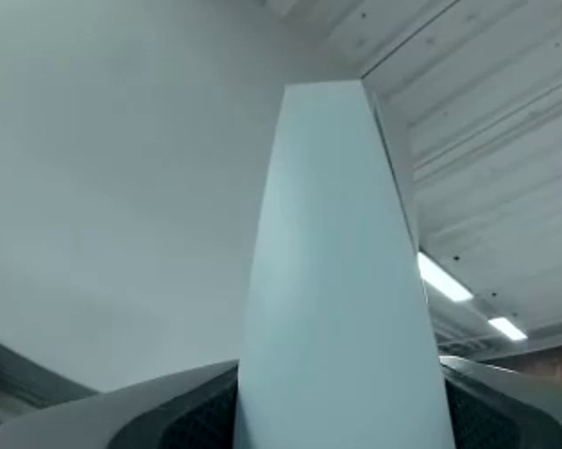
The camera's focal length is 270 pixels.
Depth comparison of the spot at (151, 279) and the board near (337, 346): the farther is the spot at (151, 279).
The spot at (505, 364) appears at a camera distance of 354.1 cm.
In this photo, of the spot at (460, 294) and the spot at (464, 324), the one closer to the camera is the spot at (460, 294).
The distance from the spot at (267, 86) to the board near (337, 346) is 86.5 cm.
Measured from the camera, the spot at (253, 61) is 81.8 cm away.
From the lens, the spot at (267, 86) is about 80.9 cm away.
